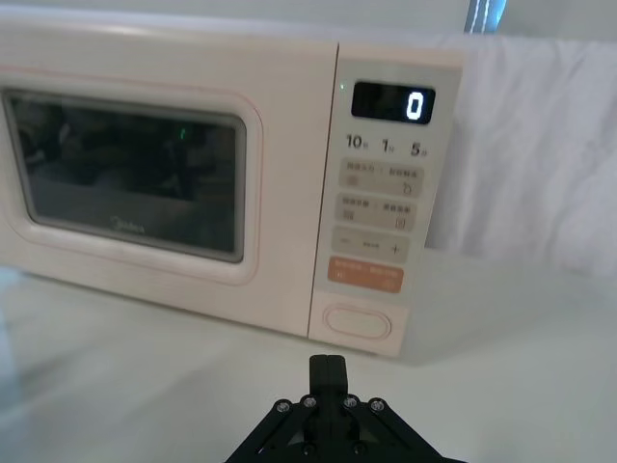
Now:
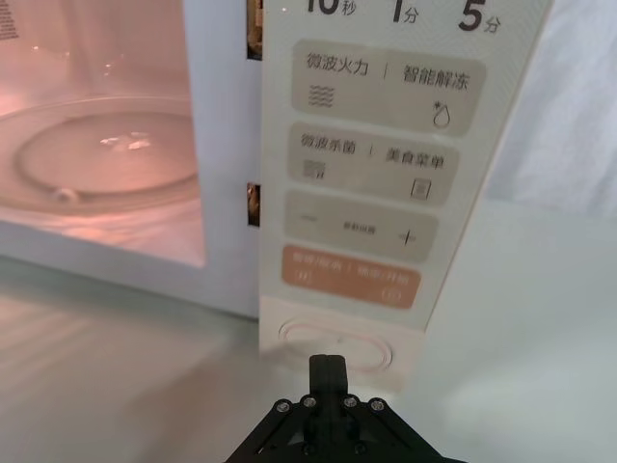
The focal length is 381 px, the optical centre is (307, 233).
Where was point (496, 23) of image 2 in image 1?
[426, 153]
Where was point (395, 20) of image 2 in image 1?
[385, 151]
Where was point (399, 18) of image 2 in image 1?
[386, 150]
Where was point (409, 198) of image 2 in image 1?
[395, 228]
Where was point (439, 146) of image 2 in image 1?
[407, 202]
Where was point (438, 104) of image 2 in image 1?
[405, 184]
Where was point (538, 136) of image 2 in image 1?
[496, 208]
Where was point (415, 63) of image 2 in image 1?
[394, 167]
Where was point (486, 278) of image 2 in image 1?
[457, 303]
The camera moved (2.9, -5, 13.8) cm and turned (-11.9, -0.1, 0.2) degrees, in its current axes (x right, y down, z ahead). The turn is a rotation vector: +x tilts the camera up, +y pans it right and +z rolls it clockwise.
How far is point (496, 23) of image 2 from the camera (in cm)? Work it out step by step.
Match in image 1: (426, 153)
Lens distortion: small
Corrected for the turn = (426, 153) rotated by (11.9, 0.1, -0.2) degrees = (435, 65)
Shift in x = 435 − 496 = -61 px
Pixels from centre = 435 − 307 = 128 px
Depth = (focal length × move right − pixels from centre × move ahead) / shift = (381 × 2.9 − 128 × 13.8) / (-61) = (1104.9 − 1766.4) / (-61) = -661.5 / (-61) = 10.8 cm
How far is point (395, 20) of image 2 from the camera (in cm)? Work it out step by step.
Match in image 1: (385, 151)
Lens distortion: small
Corrected for the turn = (385, 151) rotated by (11.9, 0.1, -0.2) degrees = (391, 63)
Shift in y = 63 − 20 = 43 px
Pixels from centre = 63 − 233 = -170 px
Depth = (focal length × move down − pixels from centre × move ahead) / shift = (381 × (-5) − (-170) × 13.8) / 43 = (-1905 − (-2346)) / 43 = 441 / 43 = 10.3 cm
